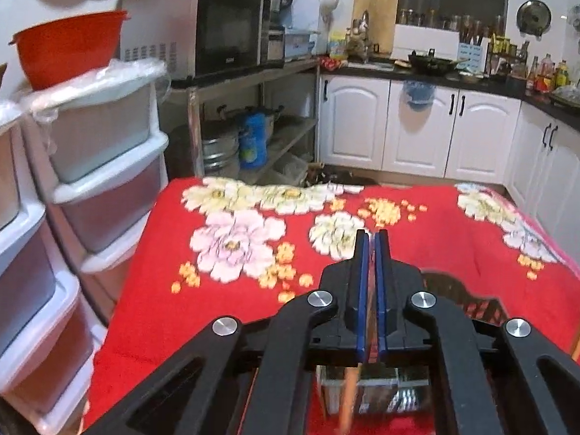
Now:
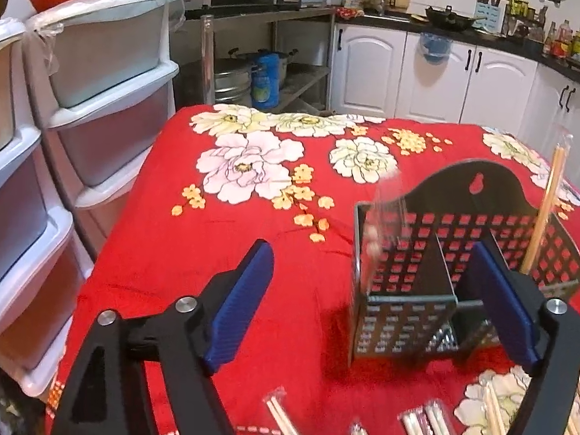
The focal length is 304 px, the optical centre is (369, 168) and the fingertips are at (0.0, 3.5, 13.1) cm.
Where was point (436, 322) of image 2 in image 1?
[394, 388]
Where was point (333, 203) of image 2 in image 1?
[312, 281]
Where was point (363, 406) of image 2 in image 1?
out of view
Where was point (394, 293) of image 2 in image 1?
[360, 362]
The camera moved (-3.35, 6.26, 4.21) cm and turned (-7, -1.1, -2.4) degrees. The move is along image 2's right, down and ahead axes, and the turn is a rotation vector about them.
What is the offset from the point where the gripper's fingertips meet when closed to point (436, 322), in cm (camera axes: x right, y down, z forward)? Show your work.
In image 1: (394, 388)
Lens distortion: too large to triangulate
Estimated depth ≈ 18.6 cm
Right of the camera ≈ 4.6 cm
Down from the camera ≈ 10.6 cm
From the fingertips = (right, down, depth) − fingertips = (4.6, 10.6, 18.6) − (0.0, 3.5, 13.1) = (4.6, 7.1, 5.5) cm
Would the fingertips close on that exact spot? no
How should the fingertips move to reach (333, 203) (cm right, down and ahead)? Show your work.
In image 1: (312, 281)
Lens distortion: too large to triangulate
Estimated depth ≈ 38.9 cm
Right of the camera ≈ -4.7 cm
Down from the camera ≈ 4.6 cm
From the fingertips = (right, down, depth) − fingertips = (-4.7, 4.6, 38.9) − (0.0, 3.5, 13.1) = (-4.7, 1.1, 25.8) cm
Would the fingertips close on that exact spot? no
